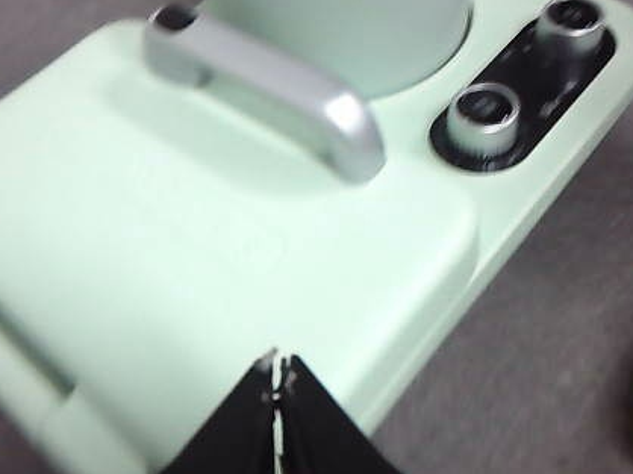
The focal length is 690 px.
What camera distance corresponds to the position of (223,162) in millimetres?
320

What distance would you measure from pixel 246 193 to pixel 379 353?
96mm

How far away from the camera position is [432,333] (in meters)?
0.297

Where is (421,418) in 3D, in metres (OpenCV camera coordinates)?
(0.049, 0.086, 0.331)

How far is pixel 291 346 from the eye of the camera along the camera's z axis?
26.2 centimetres

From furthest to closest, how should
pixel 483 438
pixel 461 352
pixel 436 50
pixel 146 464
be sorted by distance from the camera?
pixel 436 50, pixel 461 352, pixel 483 438, pixel 146 464

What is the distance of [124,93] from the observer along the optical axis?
0.360m

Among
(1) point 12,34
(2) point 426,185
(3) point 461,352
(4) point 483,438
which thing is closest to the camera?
(2) point 426,185

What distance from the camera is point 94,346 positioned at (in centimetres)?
27.2

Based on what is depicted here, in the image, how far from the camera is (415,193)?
0.973ft

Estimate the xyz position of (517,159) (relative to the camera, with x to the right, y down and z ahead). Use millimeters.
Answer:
(97, -38, 339)

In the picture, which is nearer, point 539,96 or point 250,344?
point 250,344

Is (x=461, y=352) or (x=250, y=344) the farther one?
(x=461, y=352)

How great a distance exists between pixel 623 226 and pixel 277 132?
197mm

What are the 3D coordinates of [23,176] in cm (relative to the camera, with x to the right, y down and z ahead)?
(-14.5, -3.0, 33.2)

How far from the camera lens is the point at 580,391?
1.085 ft

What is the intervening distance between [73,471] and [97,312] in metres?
0.061

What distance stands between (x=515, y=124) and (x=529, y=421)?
5.46 inches

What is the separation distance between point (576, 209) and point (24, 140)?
0.299 metres

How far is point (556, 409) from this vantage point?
1.073 feet

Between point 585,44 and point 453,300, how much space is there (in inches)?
6.64

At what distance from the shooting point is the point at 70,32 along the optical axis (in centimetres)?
54.7

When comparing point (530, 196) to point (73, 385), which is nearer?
point (73, 385)
